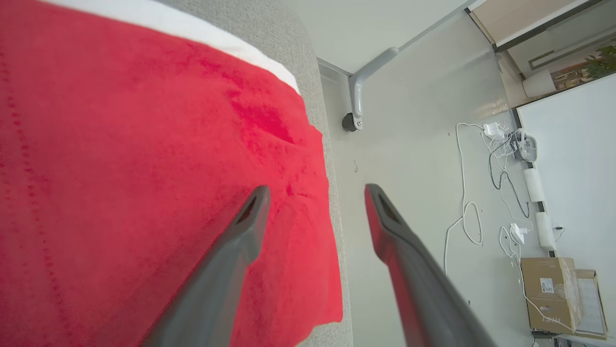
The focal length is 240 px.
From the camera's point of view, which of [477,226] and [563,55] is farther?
[563,55]

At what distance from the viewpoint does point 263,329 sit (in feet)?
0.501

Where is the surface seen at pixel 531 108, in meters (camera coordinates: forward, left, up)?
(2.754, -2.697, 0.770)

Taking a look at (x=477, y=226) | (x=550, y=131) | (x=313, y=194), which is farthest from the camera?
(x=550, y=131)

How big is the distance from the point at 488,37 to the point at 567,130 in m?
1.517

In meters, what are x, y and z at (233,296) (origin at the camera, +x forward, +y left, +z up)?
(0.069, 0.022, -0.036)

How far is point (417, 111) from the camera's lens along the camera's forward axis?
52.75 inches

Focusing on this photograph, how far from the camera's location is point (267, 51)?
23.8 cm

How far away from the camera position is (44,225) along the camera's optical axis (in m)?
0.086

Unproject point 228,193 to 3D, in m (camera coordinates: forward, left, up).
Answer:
(0.141, 0.047, -0.012)

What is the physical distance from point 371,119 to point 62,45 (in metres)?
1.058

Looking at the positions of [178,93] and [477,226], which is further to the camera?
[477,226]

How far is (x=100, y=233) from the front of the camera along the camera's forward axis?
0.097 meters

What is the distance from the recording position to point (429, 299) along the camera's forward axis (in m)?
0.059

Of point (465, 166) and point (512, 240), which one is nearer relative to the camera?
point (465, 166)

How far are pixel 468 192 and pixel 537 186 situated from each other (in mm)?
1660

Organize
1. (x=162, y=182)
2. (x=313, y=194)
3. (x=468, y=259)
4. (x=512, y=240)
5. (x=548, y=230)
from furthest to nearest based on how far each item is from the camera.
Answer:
(x=548, y=230) → (x=512, y=240) → (x=468, y=259) → (x=313, y=194) → (x=162, y=182)

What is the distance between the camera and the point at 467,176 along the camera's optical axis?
1.570m

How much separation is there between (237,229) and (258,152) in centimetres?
8.8

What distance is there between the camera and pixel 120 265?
10.1 centimetres

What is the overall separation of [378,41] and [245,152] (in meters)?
0.703

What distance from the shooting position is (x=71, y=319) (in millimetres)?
89

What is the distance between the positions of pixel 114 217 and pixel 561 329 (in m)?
2.541
